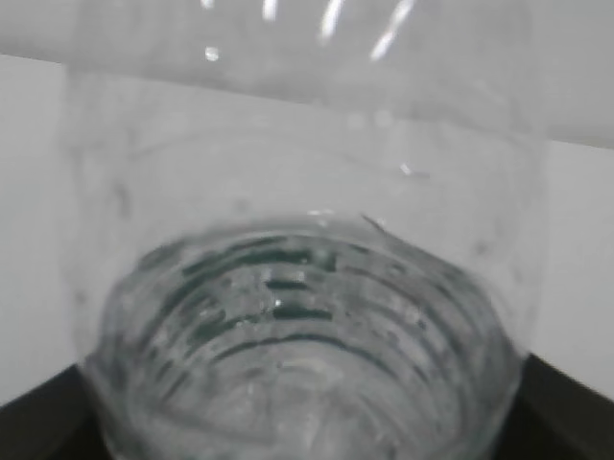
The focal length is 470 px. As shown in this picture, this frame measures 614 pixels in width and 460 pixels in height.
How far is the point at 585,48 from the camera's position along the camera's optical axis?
0.306 metres

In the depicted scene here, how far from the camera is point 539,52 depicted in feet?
1.039

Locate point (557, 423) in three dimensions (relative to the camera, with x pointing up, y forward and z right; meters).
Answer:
(-0.030, 0.067, 0.035)

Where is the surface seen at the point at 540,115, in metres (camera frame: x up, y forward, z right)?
(0.069, 0.334, 0.163)

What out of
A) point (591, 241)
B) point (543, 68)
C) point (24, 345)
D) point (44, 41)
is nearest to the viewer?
point (24, 345)

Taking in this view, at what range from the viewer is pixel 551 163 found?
0.987 feet

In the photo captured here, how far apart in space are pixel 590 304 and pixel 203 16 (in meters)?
0.341

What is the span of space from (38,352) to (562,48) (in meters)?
0.338

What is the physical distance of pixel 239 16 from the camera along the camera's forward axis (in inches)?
15.01

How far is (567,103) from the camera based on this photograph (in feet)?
1.085

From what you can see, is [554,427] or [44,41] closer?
[554,427]

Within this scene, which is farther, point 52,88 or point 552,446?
point 52,88

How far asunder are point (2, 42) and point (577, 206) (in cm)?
52.0

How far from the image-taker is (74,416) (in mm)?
68

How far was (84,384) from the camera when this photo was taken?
3.01 inches

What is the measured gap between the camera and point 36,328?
0.610 ft

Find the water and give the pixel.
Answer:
(298, 384)

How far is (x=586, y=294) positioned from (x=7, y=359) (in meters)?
0.234
